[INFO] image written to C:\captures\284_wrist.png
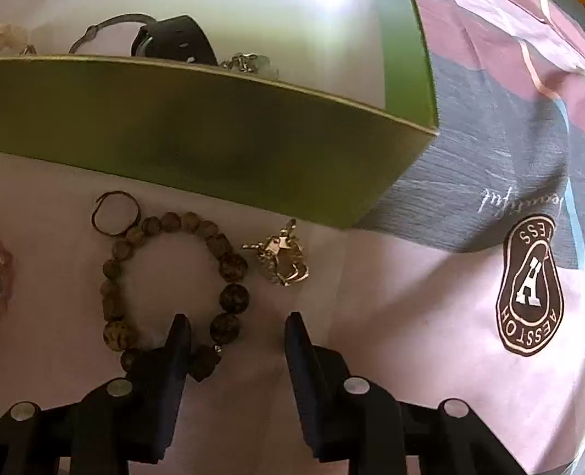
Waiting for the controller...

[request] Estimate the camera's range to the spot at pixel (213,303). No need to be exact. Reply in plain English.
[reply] Looks like 12 cm.
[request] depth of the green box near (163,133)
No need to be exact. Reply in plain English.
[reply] That's 10 cm.
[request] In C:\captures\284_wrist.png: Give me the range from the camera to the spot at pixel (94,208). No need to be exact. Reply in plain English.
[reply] About 13 cm.
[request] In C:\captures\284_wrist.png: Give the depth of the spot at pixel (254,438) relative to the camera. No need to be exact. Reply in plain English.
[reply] About 11 cm.
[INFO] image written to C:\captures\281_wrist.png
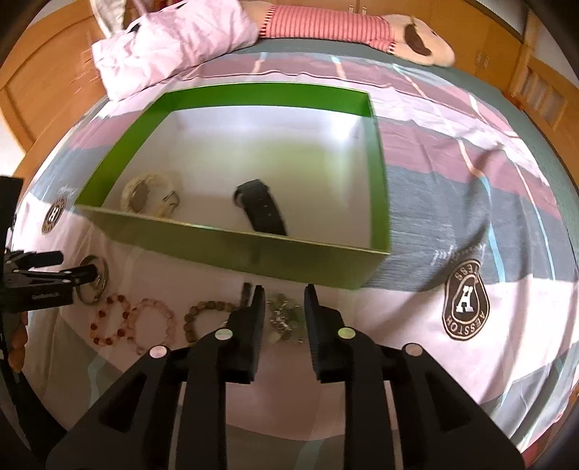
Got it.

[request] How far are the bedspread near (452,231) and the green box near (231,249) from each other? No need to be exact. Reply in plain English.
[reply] ~22 cm
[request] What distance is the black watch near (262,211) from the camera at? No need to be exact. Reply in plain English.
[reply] It's about 15 cm away.
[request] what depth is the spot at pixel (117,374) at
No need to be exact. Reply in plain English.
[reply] It's 13 cm away.
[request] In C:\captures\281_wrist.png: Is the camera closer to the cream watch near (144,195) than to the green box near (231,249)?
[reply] No
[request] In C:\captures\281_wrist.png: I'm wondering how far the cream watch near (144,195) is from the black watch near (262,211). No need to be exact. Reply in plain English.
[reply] roughly 15 cm
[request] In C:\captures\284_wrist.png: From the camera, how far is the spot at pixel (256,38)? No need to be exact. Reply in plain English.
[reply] Estimated at 18 cm.
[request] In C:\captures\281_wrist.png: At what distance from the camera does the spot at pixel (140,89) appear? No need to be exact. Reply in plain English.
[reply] That's 42 cm.
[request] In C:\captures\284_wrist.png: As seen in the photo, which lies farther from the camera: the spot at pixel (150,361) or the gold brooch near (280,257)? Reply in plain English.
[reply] The gold brooch near (280,257) sits farther back.
